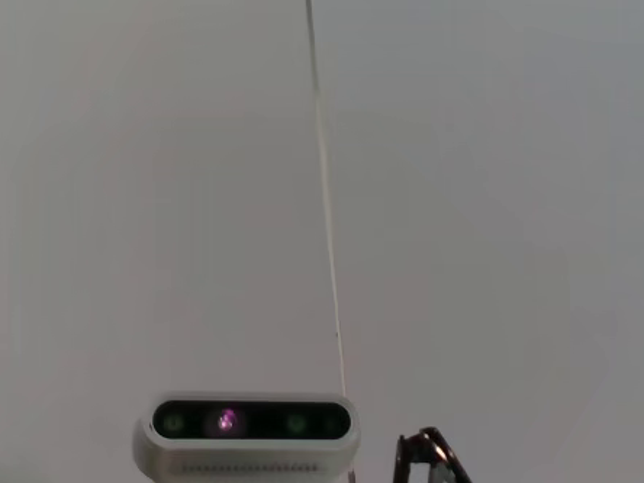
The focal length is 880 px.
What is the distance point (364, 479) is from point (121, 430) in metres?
0.220

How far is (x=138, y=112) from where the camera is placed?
2.601 feet

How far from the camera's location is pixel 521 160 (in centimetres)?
82.0

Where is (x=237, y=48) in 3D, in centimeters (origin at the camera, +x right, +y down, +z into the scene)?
(-7.7, -17.5, 80.4)

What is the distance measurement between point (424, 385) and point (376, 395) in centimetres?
4.5

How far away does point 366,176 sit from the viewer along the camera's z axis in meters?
0.808

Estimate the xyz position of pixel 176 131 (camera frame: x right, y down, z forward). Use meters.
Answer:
(-0.131, -0.099, 0.795)

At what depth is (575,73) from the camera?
32.52 inches

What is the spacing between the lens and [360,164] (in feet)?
2.652

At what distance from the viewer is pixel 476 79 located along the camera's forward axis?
2.691ft

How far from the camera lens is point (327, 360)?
793mm

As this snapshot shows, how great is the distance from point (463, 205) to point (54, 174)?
368 millimetres

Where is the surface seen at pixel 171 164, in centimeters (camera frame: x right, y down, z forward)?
(-13.4, -6.9, 79.2)

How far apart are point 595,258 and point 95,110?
0.477 metres

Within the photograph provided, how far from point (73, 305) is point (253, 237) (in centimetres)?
16.7

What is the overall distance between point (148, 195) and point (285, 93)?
0.504 ft

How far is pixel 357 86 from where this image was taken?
0.812 meters

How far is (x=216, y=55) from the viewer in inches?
31.58
